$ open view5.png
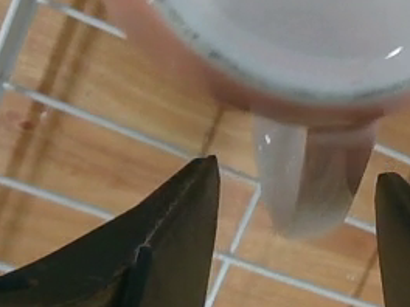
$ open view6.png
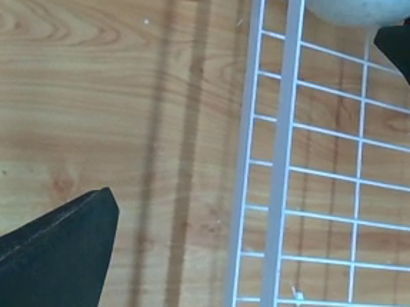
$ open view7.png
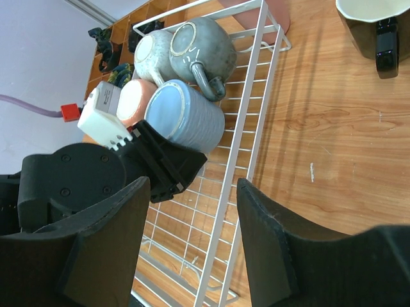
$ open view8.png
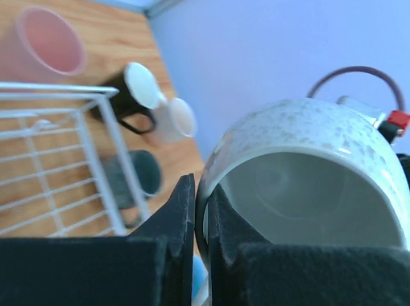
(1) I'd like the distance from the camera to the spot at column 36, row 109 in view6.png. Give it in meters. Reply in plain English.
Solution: From where the picture was taken, the spot at column 36, row 109 in view6.png is about 0.330 m away.
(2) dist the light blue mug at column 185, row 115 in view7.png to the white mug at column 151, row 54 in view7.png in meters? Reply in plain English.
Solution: In the real scene, the light blue mug at column 185, row 115 in view7.png and the white mug at column 151, row 54 in view7.png are separated by 0.157 m, point to point.
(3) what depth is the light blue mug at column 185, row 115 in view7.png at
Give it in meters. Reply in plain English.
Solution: The photo places the light blue mug at column 185, row 115 in view7.png at a depth of 0.325 m.
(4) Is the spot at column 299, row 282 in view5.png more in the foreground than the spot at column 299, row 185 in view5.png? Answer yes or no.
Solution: No
